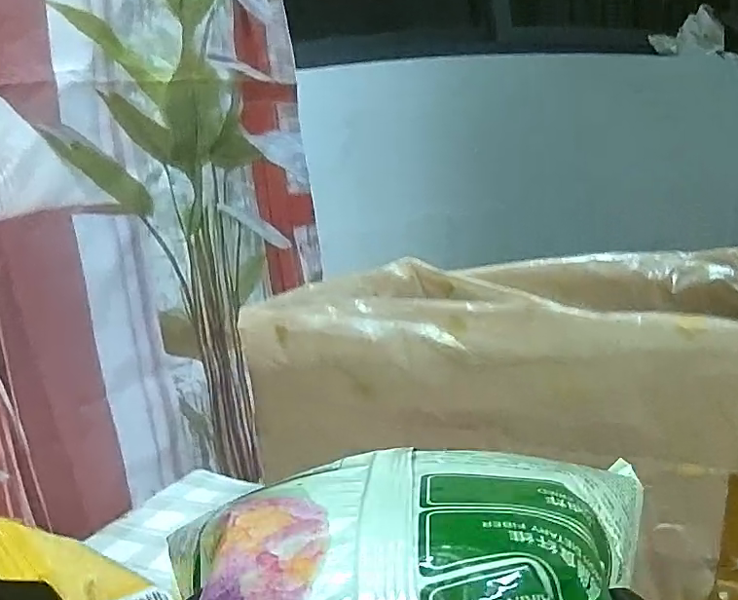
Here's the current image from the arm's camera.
Prompt: Answer this for the image: the point at [736, 188] closer to the camera than the point at [338, 240]? Write 1 for yes and 0 for no.
Response: 0

Prompt: Which object has the greater depth, the point at [364, 86] or the point at [169, 251]?
Response: the point at [364, 86]

Prompt: Which object, the point at [735, 110] or the thin tan plastic bag at [576, 401], has more distance to the camera? If it isn't there, say 'n/a'.
Response: the point at [735, 110]

